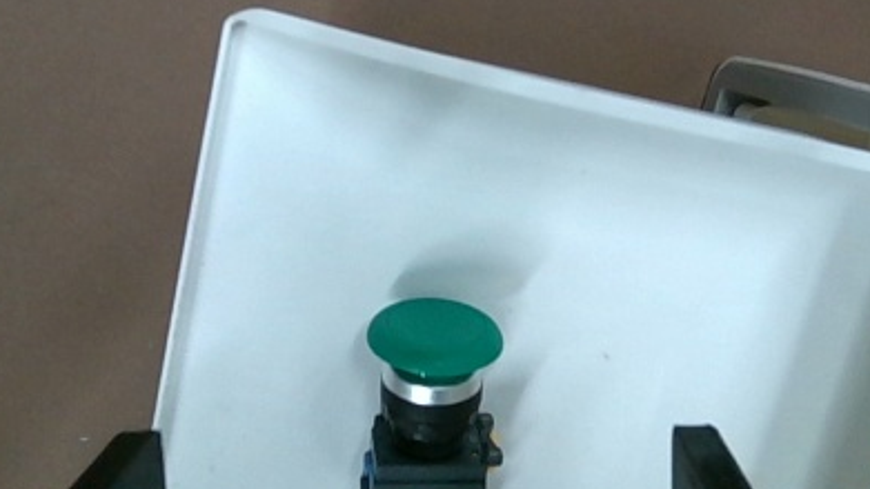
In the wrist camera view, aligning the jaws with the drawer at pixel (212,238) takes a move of 63 mm left and 19 mm up.
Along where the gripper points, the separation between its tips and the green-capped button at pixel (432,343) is 72 mm.
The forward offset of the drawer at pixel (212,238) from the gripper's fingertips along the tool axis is 85 mm.
